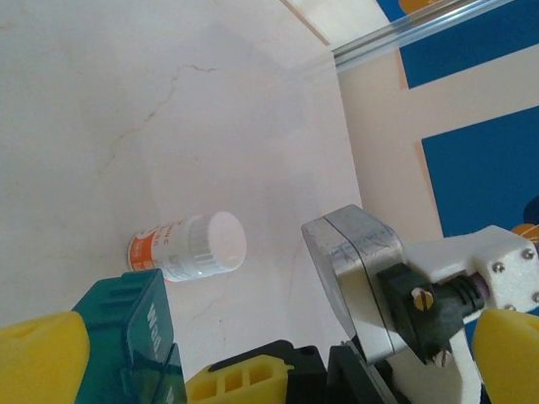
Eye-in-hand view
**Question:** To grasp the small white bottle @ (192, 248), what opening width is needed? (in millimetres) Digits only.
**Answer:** 40

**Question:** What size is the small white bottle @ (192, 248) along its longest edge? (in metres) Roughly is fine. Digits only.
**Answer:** 0.09

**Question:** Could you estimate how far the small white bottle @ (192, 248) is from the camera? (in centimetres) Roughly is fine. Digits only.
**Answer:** 25

